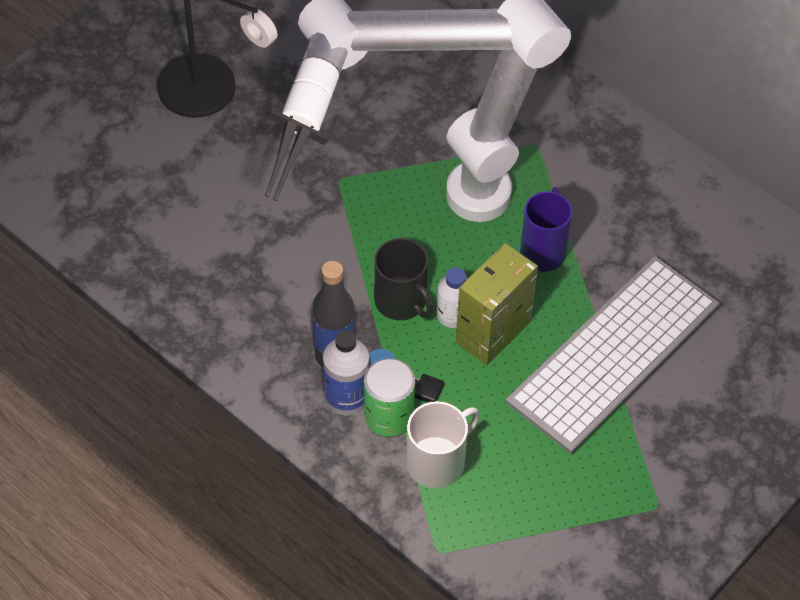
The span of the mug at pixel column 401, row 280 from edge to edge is eight centimetres.
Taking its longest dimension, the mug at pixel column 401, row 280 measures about thirteen centimetres.
